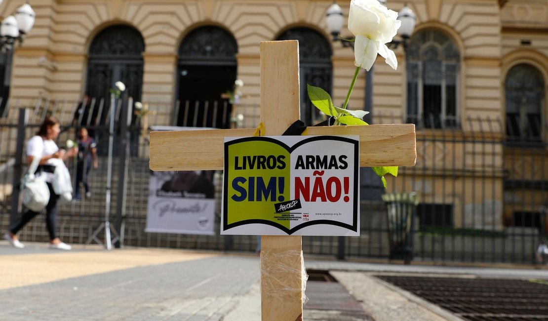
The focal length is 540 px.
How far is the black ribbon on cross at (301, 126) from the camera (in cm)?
210.5
